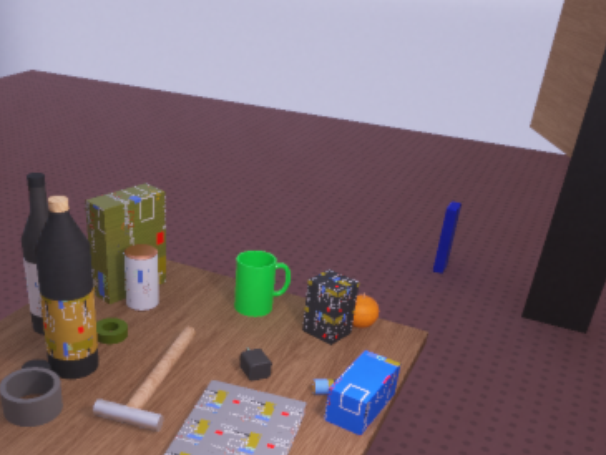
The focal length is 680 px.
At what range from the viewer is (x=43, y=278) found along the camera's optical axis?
3.409 feet

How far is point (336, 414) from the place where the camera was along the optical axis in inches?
41.98

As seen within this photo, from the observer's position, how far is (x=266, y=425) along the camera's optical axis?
3.360 ft

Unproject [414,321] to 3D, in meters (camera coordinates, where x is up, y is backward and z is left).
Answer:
(-0.403, -2.903, -0.455)

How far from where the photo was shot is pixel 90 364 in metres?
1.121

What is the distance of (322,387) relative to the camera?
3.715 ft

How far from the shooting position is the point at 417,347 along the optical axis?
131.5cm

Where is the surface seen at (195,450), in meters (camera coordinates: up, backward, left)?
(-0.328, -0.953, 0.156)

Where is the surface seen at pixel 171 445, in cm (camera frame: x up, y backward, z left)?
(-32.2, -95.7, 19.2)

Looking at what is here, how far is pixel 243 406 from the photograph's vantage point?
106.3 cm

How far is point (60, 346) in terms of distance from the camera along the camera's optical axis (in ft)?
3.551

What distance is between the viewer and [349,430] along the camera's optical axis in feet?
3.490
